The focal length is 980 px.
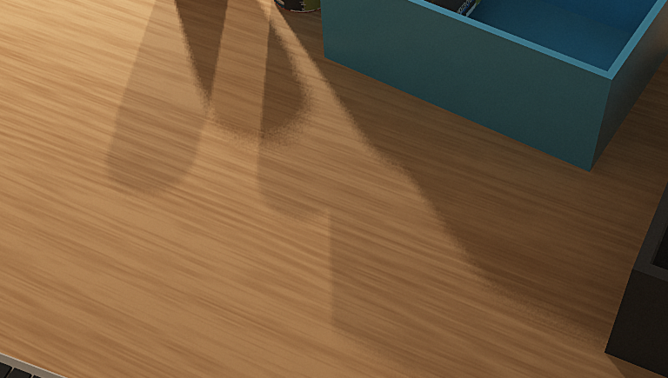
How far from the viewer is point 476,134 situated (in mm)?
956

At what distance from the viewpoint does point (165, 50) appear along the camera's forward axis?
1.053 metres

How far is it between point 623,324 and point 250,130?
0.407 m

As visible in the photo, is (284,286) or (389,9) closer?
(284,286)

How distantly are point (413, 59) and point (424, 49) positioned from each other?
0.022 metres

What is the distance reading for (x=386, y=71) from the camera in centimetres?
99.1

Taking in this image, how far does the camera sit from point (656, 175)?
914 mm

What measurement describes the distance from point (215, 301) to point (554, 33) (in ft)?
1.522

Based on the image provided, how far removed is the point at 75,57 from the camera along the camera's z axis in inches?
41.43

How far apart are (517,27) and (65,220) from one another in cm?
50.4

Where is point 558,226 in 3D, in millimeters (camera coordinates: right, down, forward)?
(201, 33, 882)

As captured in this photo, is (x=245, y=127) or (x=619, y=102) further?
(x=245, y=127)

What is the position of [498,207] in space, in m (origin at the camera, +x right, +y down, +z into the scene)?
(0.150, 0.017, 0.899)

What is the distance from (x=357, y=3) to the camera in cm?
94.7

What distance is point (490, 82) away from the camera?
0.914 meters

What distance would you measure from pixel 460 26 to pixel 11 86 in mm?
475

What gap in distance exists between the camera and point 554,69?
2.810 ft

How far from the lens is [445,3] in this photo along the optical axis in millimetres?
988

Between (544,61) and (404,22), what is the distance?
0.142 meters

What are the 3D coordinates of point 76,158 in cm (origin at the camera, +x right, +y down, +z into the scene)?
(-25.1, -3.0, 96.0)
